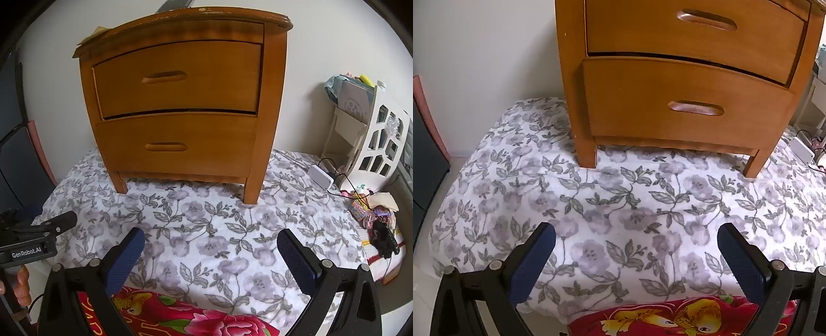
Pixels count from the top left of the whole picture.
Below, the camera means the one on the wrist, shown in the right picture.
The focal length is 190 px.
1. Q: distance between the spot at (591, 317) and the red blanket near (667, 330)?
5.3 inches
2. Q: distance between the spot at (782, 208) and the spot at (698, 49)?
16.8 inches
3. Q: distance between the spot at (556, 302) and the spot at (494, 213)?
9.8 inches
